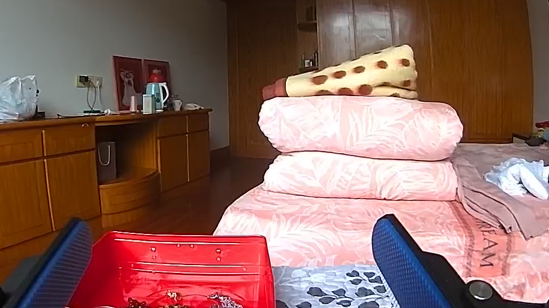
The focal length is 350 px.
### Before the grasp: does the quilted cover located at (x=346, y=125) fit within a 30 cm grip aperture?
yep

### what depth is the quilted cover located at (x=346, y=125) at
0.999 m

